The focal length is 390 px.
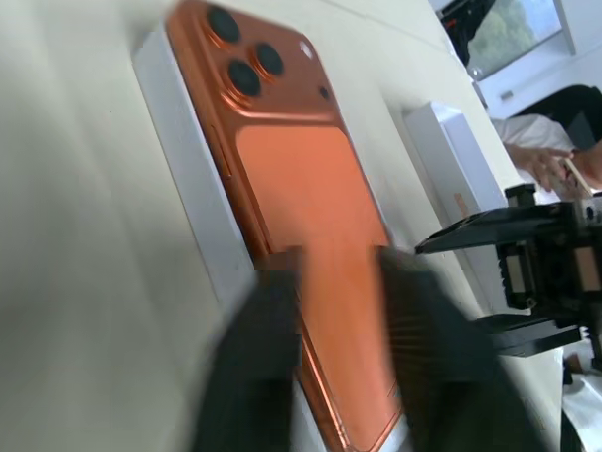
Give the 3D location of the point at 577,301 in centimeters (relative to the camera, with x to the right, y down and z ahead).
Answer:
(12.6, 3.4, 17.6)

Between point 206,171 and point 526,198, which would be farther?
point 526,198

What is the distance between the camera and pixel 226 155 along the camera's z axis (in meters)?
0.121

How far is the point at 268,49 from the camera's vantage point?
0.150 m

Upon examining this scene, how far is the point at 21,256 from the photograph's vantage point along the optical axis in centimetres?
9.6

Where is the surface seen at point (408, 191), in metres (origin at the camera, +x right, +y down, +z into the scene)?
(0.081, -0.026, 0.293)

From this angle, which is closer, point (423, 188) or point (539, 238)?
point (539, 238)

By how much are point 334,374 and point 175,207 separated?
77 millimetres

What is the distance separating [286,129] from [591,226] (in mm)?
140

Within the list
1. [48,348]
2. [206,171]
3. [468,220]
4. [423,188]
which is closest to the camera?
[48,348]

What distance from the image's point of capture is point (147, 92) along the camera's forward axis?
14.3cm

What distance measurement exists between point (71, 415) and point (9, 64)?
0.326 ft

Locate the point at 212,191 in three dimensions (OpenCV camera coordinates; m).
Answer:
(-0.028, -0.011, 0.126)

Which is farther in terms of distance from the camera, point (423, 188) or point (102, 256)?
point (423, 188)

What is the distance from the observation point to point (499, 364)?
0.064 metres

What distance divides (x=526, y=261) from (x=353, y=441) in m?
0.134

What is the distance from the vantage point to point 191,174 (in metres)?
0.132

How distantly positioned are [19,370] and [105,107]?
85 millimetres

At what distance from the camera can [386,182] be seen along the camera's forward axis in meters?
0.272

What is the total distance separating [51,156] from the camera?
0.111m

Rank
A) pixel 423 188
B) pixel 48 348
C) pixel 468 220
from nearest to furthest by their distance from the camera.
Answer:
1. pixel 48 348
2. pixel 468 220
3. pixel 423 188

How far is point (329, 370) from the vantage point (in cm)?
11.8
